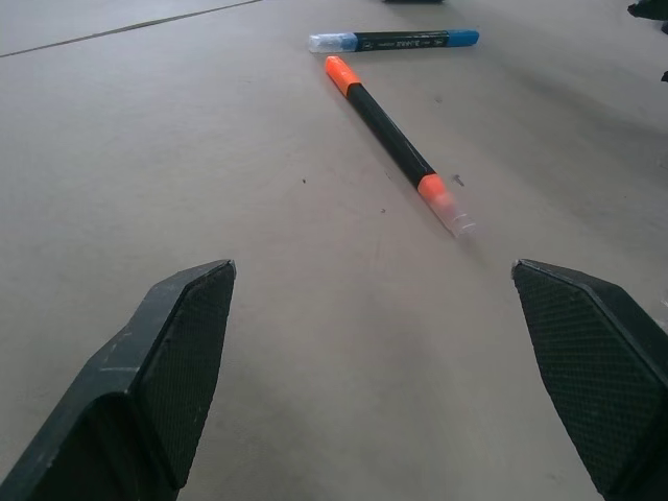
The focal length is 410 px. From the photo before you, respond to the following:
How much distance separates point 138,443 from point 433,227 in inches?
5.96

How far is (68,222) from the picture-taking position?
15.1 centimetres

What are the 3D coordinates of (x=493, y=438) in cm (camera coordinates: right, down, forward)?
(5.0, 5.8, 12.7)

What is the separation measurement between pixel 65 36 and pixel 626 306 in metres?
0.28

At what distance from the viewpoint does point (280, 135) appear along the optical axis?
20.5 cm

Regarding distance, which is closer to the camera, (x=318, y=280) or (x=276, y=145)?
(x=318, y=280)

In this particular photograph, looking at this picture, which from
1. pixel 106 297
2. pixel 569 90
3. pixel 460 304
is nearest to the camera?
pixel 106 297

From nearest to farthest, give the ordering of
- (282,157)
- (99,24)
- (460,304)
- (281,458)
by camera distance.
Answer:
(281,458) < (460,304) < (282,157) < (99,24)

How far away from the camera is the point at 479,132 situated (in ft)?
0.79

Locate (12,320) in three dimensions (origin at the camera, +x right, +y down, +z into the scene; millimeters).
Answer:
(-99, 21, 125)

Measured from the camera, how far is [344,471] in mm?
116

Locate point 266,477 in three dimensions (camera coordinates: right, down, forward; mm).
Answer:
(-18, 61, 111)

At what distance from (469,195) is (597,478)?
15.3 cm

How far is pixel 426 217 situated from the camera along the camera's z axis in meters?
0.19

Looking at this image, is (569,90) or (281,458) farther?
(569,90)

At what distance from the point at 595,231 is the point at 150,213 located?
0.681 ft

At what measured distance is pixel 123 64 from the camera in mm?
217

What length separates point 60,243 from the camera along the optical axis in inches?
5.70

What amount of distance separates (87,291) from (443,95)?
0.743 feet

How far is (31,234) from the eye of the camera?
14.5 cm

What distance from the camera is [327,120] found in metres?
0.22

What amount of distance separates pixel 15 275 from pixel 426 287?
145mm
